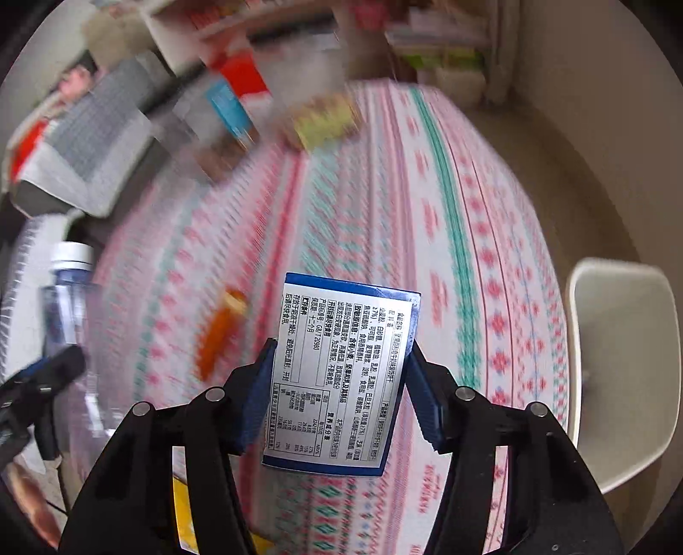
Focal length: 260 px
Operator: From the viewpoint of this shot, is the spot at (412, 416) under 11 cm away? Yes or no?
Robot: No
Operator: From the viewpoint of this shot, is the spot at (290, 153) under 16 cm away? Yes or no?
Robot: No
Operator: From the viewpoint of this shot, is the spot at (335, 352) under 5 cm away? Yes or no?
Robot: No
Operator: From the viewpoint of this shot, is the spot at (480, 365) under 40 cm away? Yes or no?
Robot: Yes
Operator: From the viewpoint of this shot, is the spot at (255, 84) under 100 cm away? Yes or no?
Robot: Yes
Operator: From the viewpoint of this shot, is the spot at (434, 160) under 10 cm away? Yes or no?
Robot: No
